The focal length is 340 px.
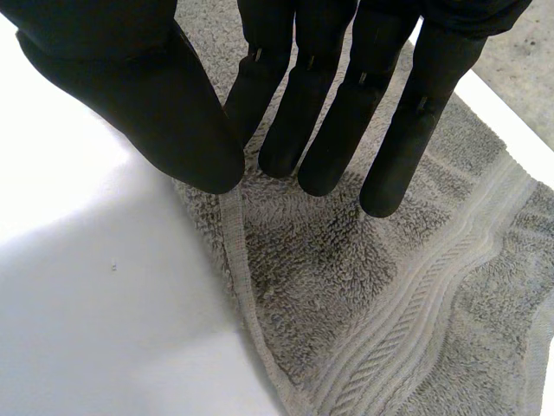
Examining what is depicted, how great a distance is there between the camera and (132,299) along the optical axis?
113 millimetres

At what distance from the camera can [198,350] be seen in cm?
11.4

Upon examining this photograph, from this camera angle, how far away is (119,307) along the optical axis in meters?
0.110

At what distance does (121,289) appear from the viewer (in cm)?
11.3

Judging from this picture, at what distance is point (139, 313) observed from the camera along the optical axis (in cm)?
11.2
